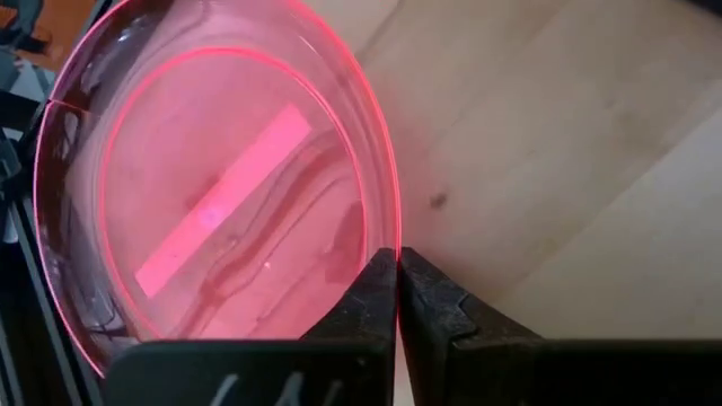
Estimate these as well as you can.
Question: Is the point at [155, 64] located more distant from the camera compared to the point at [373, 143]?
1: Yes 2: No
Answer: 1

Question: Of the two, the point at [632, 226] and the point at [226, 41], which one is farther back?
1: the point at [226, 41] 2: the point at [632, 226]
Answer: 1

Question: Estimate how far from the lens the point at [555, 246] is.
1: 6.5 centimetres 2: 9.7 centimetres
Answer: 2

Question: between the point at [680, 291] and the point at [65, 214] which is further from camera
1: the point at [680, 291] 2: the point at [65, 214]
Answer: 2

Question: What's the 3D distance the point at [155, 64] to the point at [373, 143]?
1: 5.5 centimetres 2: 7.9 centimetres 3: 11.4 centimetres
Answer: 3

